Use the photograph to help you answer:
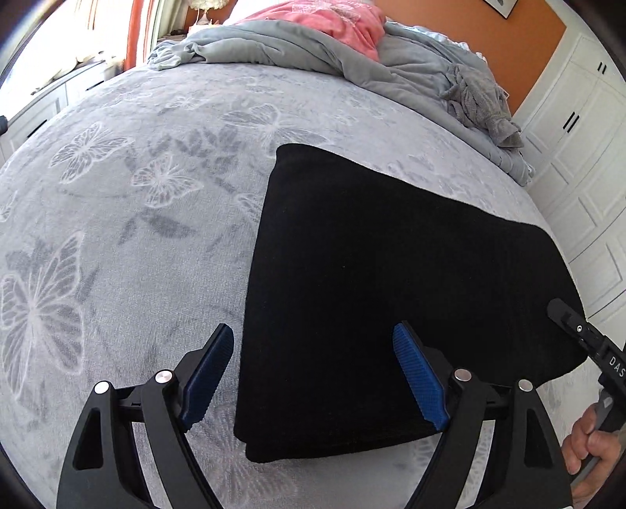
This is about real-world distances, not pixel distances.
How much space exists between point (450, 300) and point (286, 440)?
0.14m

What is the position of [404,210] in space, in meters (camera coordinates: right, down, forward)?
(0.071, -0.042, 0.181)

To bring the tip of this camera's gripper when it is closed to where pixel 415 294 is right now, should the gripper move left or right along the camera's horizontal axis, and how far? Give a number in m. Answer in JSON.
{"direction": "right", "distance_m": 0.066}

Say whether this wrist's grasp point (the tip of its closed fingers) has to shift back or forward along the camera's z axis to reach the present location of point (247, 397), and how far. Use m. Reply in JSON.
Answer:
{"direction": "back", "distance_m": 0.025}

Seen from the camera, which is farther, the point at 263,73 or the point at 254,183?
the point at 263,73

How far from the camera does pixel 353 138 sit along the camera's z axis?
339 millimetres

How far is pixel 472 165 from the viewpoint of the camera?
1.816 feet

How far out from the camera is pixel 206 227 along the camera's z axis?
16.8cm

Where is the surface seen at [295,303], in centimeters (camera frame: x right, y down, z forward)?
(-1.0, 2.2, 13.0)

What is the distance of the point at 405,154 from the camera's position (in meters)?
0.38

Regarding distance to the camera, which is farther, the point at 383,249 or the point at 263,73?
the point at 263,73

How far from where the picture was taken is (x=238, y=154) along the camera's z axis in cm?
22.8

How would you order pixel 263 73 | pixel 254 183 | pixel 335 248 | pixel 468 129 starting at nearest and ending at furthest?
pixel 335 248
pixel 254 183
pixel 263 73
pixel 468 129

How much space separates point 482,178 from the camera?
527 millimetres

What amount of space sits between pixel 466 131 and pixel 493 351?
0.98m

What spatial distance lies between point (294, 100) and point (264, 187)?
27.9 centimetres

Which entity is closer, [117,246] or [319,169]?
[117,246]

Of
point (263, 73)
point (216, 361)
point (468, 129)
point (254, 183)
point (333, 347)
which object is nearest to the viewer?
point (216, 361)

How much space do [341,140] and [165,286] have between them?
0.30m

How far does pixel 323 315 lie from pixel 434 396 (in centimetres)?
7.4

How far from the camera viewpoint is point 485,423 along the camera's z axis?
146 millimetres

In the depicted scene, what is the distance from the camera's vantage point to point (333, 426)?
0.10 m

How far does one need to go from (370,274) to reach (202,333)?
10.8cm

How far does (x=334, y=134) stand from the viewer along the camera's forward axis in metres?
0.32

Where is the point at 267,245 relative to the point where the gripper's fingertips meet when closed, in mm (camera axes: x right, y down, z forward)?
(-30, -46, 20)

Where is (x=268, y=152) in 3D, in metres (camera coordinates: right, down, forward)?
(-0.050, -0.121, 0.245)

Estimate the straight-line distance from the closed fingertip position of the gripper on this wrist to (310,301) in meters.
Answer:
0.01
